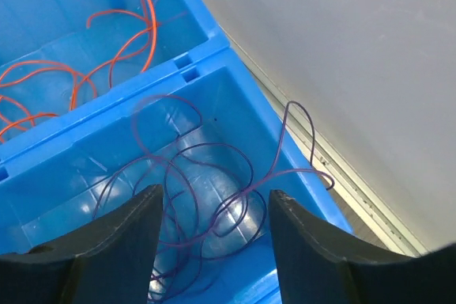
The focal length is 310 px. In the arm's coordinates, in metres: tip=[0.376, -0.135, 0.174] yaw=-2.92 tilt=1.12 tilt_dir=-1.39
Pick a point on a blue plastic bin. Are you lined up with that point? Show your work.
Blue plastic bin: pixel (24, 15)
Spot straight below the gripper: (203, 217)
Error right in the picture: about -0.163 m
Error up in the picture: about 0.168 m
Picture right, in the arm's axes = (cos(yaw), sin(yaw)) = (cos(-2.92), sin(-2.92)) = (-0.976, -0.220)
Picture up, in the arm's axes = (-sin(yaw), cos(yaw)) = (0.220, -0.976)
Move = error right * picture right + error up * picture up = -0.163 * (-0.976, -0.220) + 0.168 * (0.220, -0.976) = (0.196, -0.128) m
New position = tip + move = (0.376, -0.135) + (0.196, -0.128) = (0.572, -0.263) m
Distance to move = sqrt(0.196^2 + (-0.128)^2) = 0.234 m
Lined up (within 0.02 m)? 0.234 >= 0.02, so no
